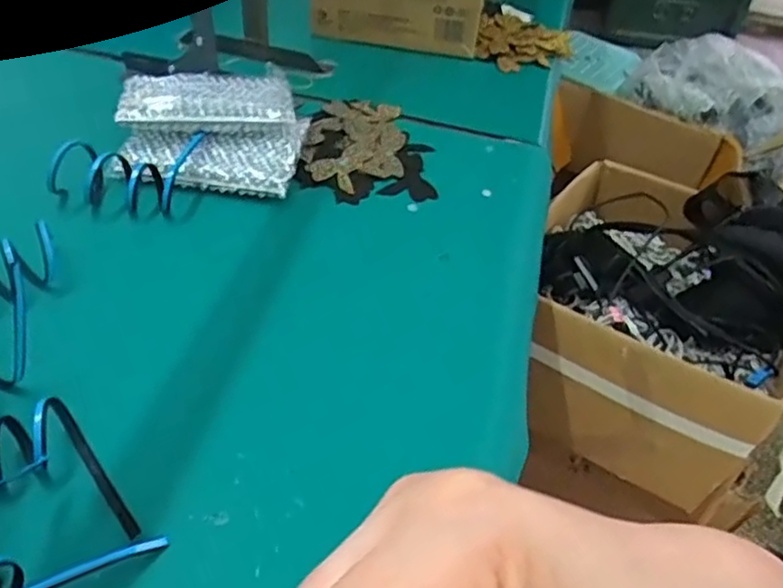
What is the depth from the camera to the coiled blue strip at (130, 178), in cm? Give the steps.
Opposite edges: (47, 184), (205, 134)
True span across the view ≈ 19.5 cm
Apparent span = √((205 - 47)² + (184 - 134)²) = 166 px
Focal length ≈ 690 px
Depth = focal length · true span / apparent span = 690 · 19.5 / 166 = 81.1 cm
